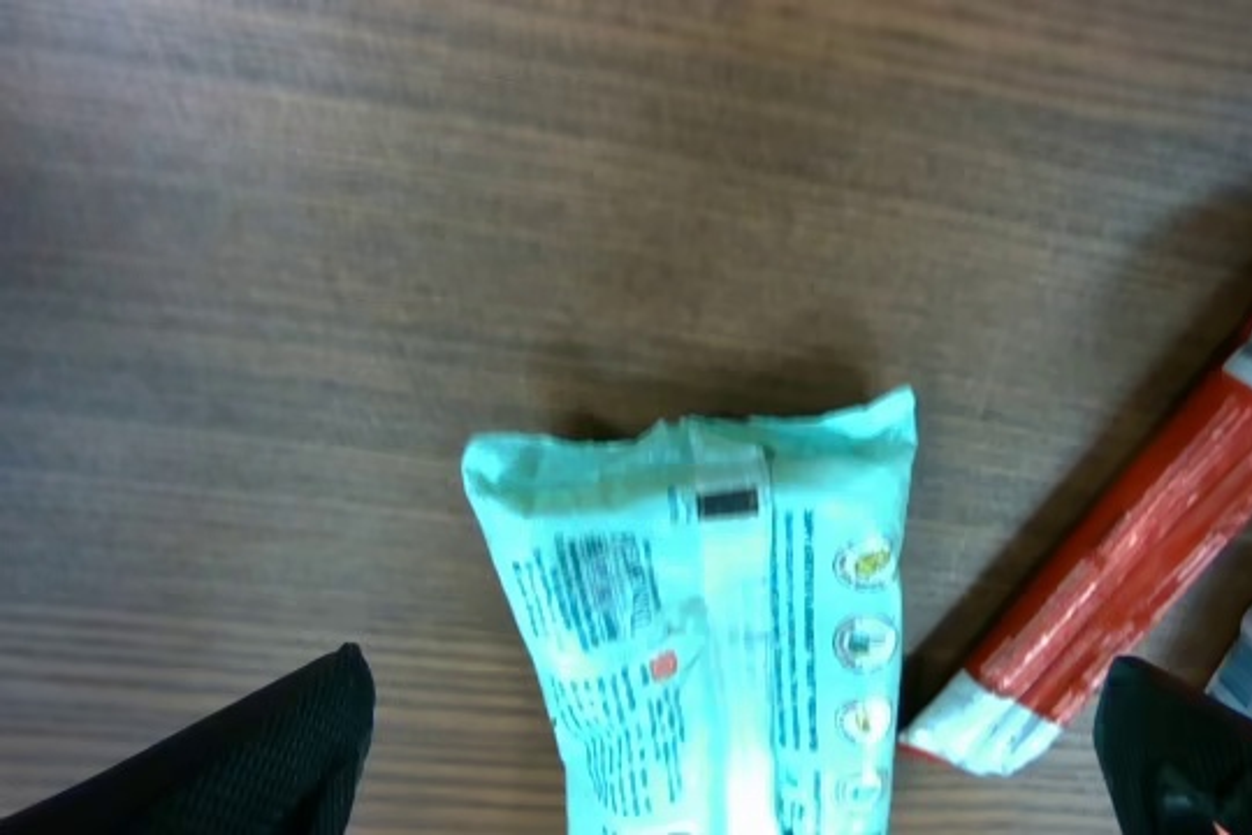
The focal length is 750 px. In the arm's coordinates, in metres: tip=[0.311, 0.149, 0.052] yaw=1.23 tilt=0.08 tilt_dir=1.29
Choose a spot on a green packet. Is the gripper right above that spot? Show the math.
Green packet: pixel (699, 541)
Where the gripper would land: (718, 543)
Offset right in the picture ~ -0.003 m
Offset up in the picture ~ 0.000 m
Picture right, in the arm's axes = (cos(yaw), sin(yaw)) = (cos(1.23), sin(1.23)) = (0.334, 0.942)
Picture up, in the arm's axes = (-sin(yaw), cos(yaw)) = (-0.942, 0.334)
Move = offset right * picture right + offset up * picture up = -0.003 * (0.334, 0.942) + 0.000 * (-0.942, 0.334) = (-0.001, -0.003) m
New position = tip + move = (0.311, 0.149) + (-0.001, -0.003) = (0.310, 0.146) m
Length of the move = sqrt((-0.001)**2 + (-0.003)**2) = 0.003 m
Lined up (within 0.02 m)? 0.003 < 0.02, so yes
